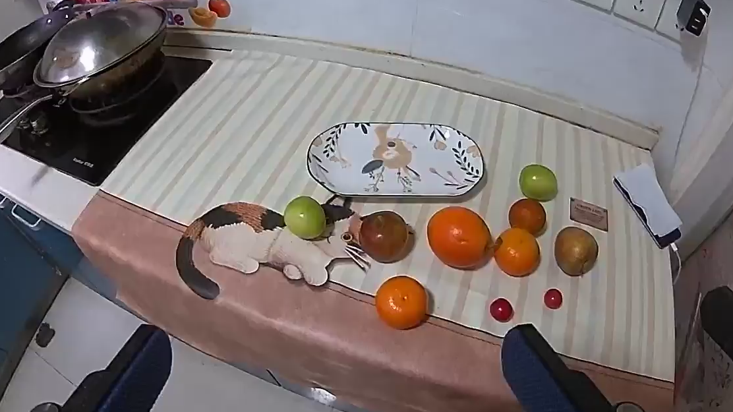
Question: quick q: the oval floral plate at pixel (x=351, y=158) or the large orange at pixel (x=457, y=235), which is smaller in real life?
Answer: the large orange

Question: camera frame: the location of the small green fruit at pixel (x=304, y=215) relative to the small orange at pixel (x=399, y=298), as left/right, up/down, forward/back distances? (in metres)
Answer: 0.115m left, then 0.095m up, then 0.077m forward

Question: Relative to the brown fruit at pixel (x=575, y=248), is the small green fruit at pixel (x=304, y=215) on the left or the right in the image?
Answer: left

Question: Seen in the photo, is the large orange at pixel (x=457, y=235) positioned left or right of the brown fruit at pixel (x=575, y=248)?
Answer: left

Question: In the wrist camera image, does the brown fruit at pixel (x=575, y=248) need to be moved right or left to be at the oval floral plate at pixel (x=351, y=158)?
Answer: left

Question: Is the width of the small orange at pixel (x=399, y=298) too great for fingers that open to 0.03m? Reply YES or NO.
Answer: YES

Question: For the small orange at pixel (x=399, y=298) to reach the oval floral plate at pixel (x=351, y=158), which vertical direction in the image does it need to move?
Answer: up

